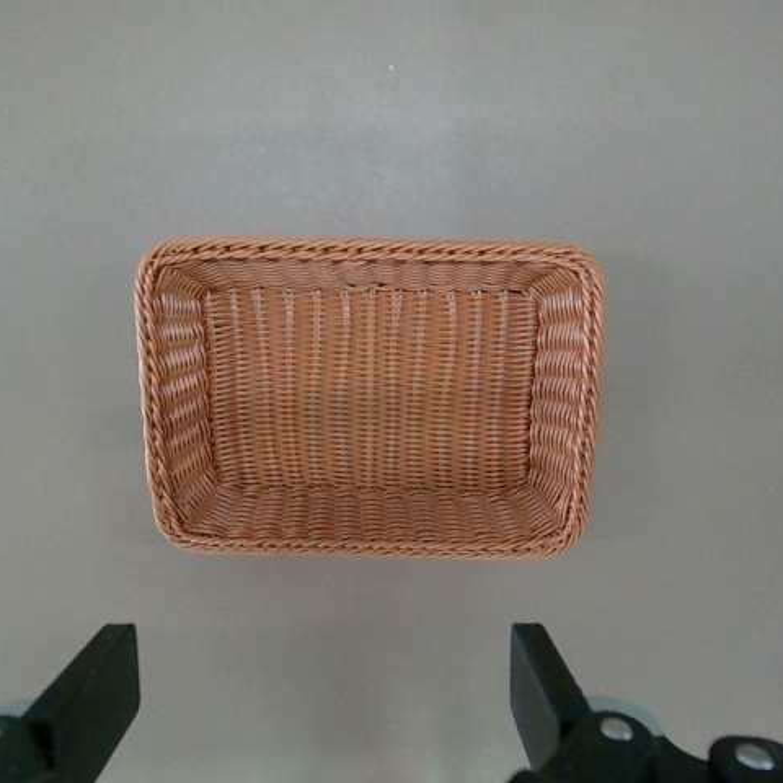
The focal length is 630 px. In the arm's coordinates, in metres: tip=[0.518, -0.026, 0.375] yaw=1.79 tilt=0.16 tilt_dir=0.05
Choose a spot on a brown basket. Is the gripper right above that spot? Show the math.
Brown basket: at (354, 395)
Going straight down, the gripper lands at: (364, 363)
Error right in the picture ≈ -0.009 m
Error up in the picture ≈ -0.028 m
Picture right, in the arm's axes = (cos(yaw), sin(yaw)) = (cos(1.79), sin(1.79)) = (-0.217, 0.976)
Picture up, in the arm's axes = (-sin(yaw), cos(yaw)) = (-0.976, -0.217)
Move = error right · picture right + error up · picture up = -0.009 · (-0.217, 0.976) + (-0.028) · (-0.976, -0.217) = (0.029, -0.003) m
New position = tip + move = (0.518, -0.026) + (0.029, -0.003) = (0.547, -0.029) m
Length of the move = √(0.029² + (-0.003)²) = 0.029 m
Lined up (within 0.02 m)? 0.029 ≥ 0.02, so no
